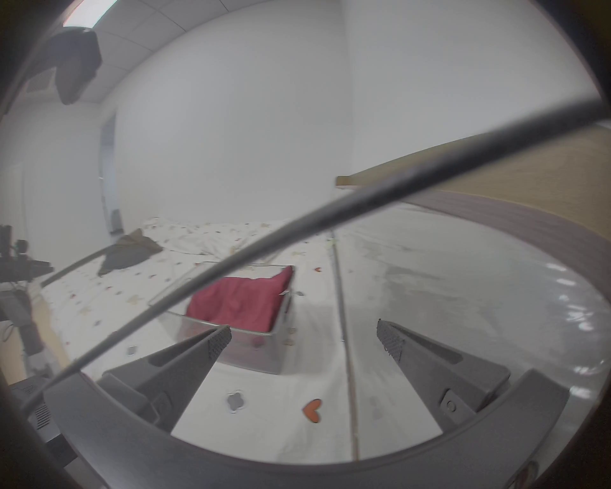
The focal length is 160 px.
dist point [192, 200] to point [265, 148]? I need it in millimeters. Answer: 874 mm
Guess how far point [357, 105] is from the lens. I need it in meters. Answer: 0.905 m
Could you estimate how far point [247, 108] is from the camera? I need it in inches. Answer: 42.6 in
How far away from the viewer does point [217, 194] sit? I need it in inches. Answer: 53.6 in
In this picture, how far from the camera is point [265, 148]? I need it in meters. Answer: 1.215 m
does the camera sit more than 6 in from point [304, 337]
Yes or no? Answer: Yes
